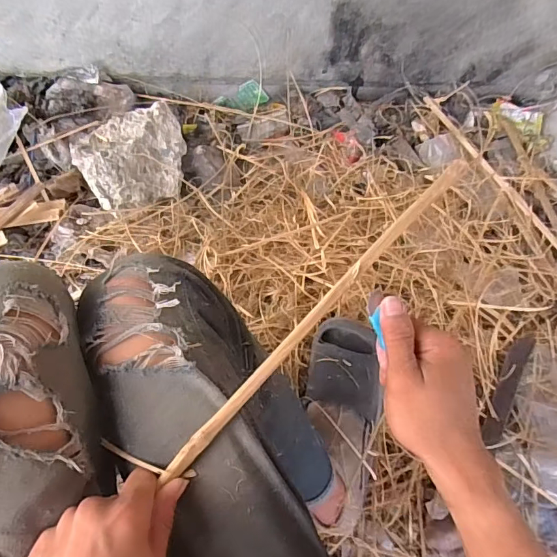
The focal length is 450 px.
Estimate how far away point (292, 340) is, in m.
0.373
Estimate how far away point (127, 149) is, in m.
0.865
